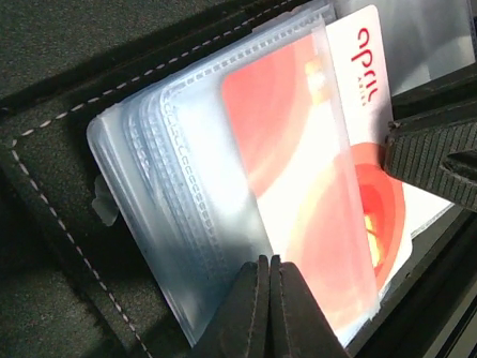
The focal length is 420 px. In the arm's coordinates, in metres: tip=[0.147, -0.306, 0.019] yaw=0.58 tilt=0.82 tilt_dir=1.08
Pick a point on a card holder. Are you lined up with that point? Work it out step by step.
Card holder: at (31, 134)
Spot straight below the gripper: (234, 267)
Error right in the picture: about -0.045 m
Error up in the picture: about 0.035 m
Picture right, in the arm's axes = (cos(yaw), sin(yaw)) = (cos(0.58), sin(0.58)) = (0.836, 0.548)
Picture up, in the arm's axes = (-sin(yaw), cos(yaw)) = (-0.548, 0.836)
Move = error right * picture right + error up * picture up = -0.045 * (0.836, 0.548) + 0.035 * (-0.548, 0.836) = (-0.057, 0.005) m
New position = tip + move = (0.147, -0.306) + (-0.057, 0.005) = (0.090, -0.301) m
Distance to move = sqrt((-0.057)^2 + 0.005^2) = 0.057 m
Lined up (within 0.02 m)? 0.057 >= 0.02, so no
